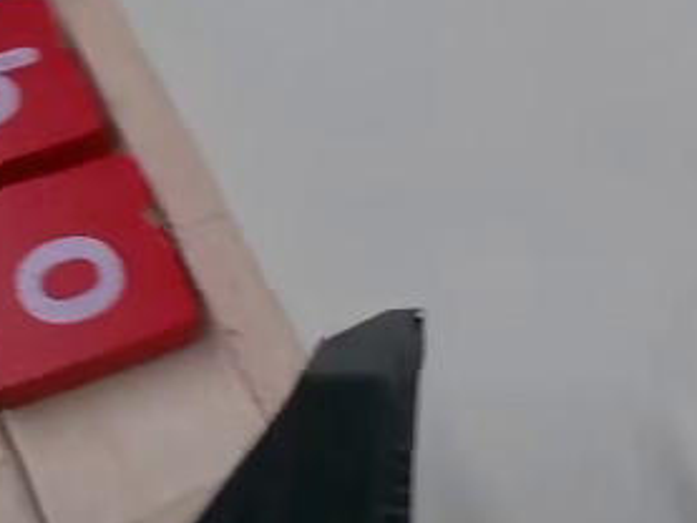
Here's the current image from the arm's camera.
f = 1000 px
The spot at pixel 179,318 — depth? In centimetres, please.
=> I'd say 15.1 cm.
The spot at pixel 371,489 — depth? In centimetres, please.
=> I'd say 7.0 cm.
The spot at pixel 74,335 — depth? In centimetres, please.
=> I'd say 14.9 cm.
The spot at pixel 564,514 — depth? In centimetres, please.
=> I'd say 15.4 cm.
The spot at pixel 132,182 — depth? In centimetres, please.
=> I'd say 16.0 cm.
